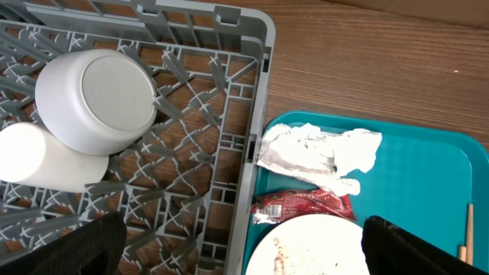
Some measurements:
If this image were projected onto a see-through screen, is the white cup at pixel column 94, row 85 on the right or left for viewers behind the screen? right
Is there more horizontal room between the white cup and the right edge of the photo than between it and the left edge? yes
Turn the image a quarter turn counterclockwise. Which of the white cup or the red wrapper would then be further right? the red wrapper
Coming at the red wrapper from the side opposite the gripper: is that from the left or right in the image? right
